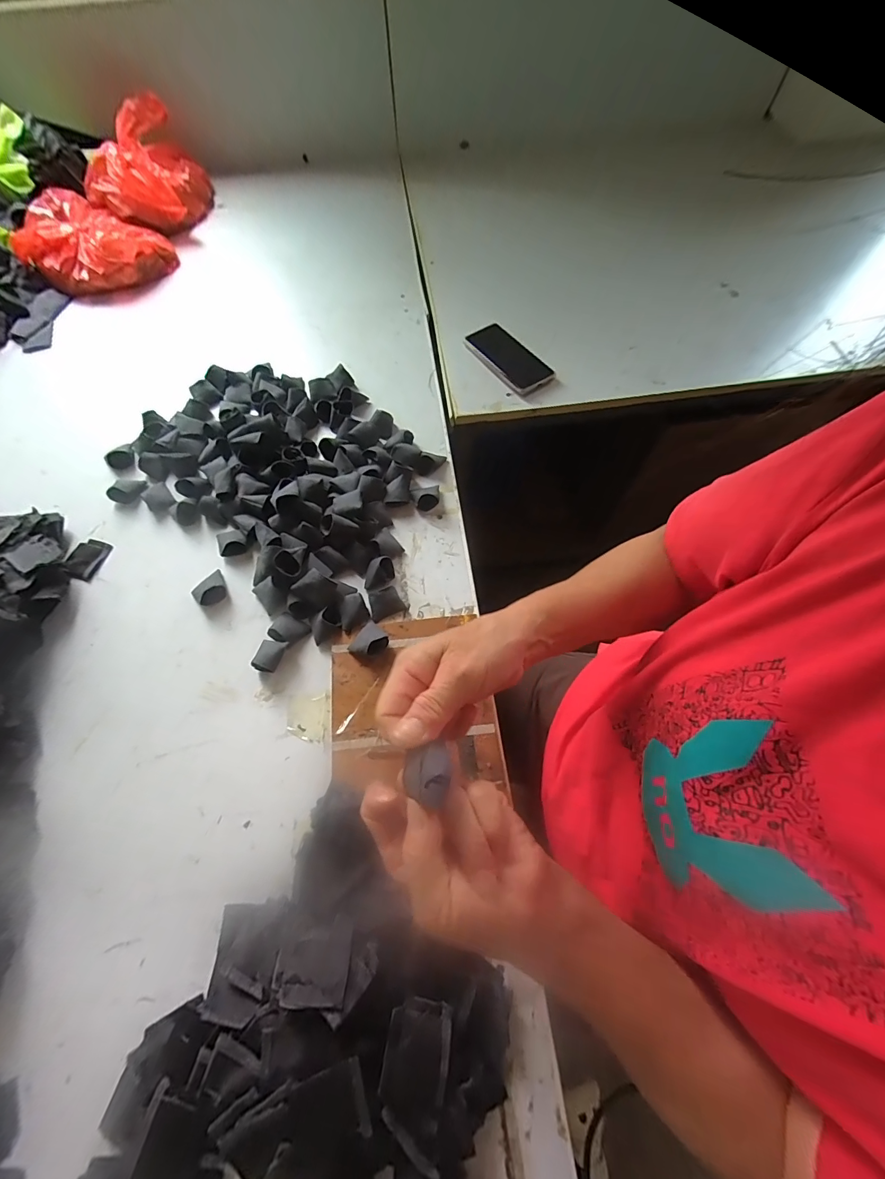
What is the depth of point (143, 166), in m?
0.732
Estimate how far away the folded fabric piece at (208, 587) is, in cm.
51.5
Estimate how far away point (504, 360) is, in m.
0.644
